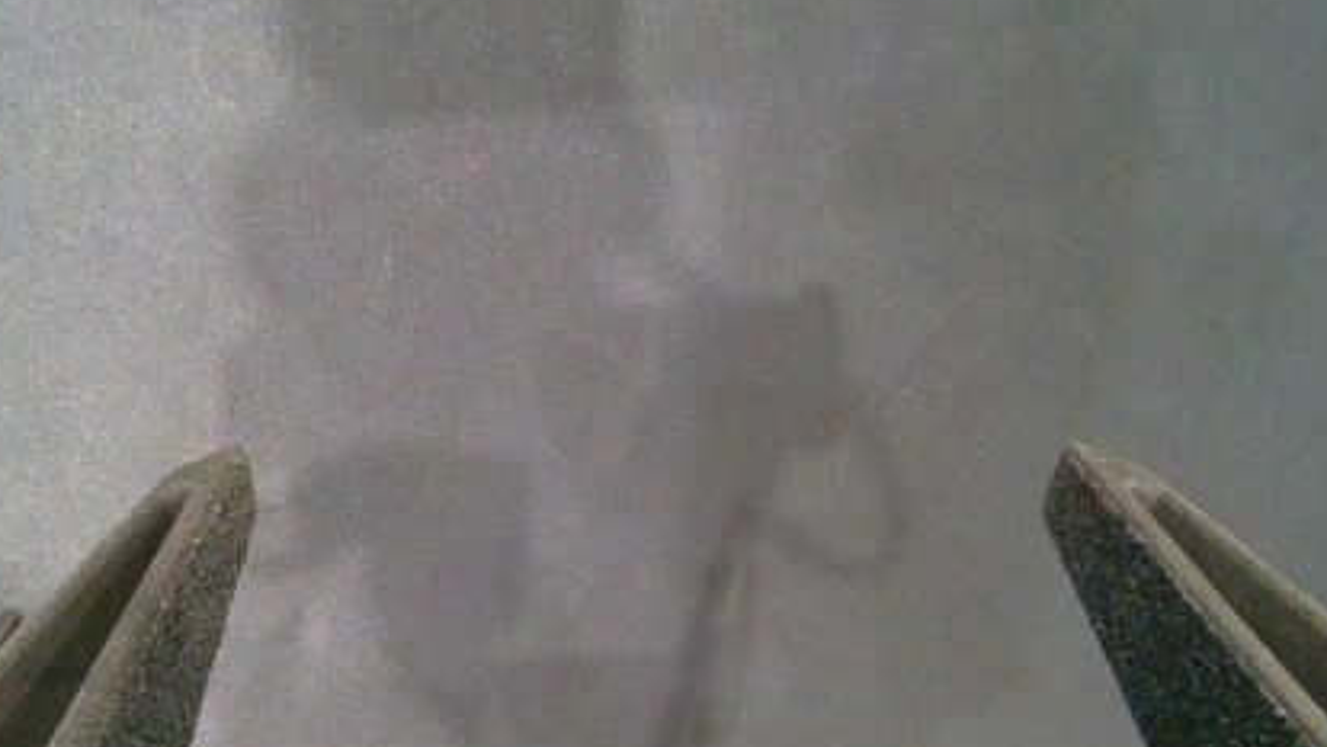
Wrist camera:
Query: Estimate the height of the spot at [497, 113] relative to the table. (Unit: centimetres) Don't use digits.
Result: zero centimetres
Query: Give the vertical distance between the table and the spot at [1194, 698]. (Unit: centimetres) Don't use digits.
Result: fourteen centimetres
